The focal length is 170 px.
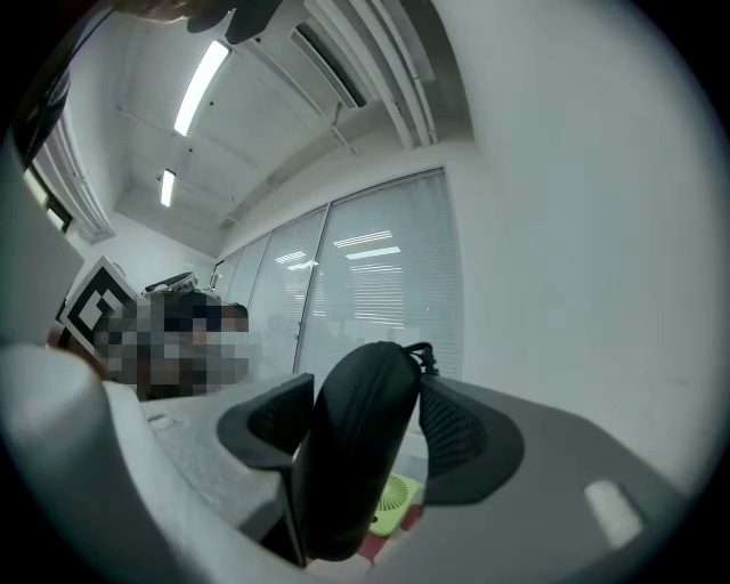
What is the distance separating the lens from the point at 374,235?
1.142 m

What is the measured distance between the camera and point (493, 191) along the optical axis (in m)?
0.778

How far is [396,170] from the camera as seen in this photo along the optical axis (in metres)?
1.216

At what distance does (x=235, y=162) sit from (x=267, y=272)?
6.345ft

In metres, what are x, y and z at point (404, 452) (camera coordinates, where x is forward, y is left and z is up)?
(0.606, -0.162, -0.718)

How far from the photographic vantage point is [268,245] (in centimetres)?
200.3

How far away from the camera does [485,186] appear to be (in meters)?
0.811

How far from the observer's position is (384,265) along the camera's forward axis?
1.026 metres

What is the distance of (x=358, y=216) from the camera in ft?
4.235

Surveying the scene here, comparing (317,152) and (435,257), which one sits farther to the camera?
(317,152)

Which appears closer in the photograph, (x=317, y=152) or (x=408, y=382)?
(x=408, y=382)

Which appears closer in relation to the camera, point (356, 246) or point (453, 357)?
point (453, 357)

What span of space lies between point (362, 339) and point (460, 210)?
0.920m

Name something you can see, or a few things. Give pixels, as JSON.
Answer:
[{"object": "black zip glasses case", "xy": [356, 455]}]

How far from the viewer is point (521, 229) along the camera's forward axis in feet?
2.139

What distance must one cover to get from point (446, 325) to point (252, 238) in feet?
9.433

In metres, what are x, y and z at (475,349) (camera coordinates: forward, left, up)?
(0.644, -0.451, -0.240)

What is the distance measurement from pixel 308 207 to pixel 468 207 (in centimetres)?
156.4
